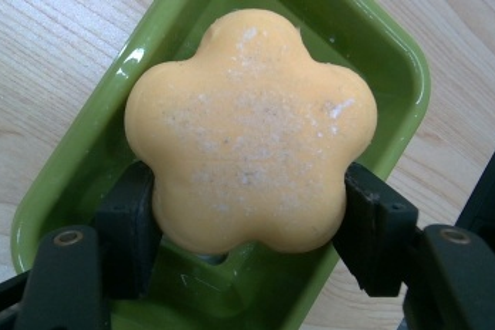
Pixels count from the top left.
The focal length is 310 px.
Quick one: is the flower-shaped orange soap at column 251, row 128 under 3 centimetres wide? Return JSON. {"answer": false}
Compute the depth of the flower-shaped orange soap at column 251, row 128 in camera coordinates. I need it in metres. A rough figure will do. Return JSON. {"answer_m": 0.07}
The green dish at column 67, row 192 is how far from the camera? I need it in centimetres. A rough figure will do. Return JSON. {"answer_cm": 9}
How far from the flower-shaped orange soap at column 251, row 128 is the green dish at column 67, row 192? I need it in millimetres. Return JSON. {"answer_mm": 54}
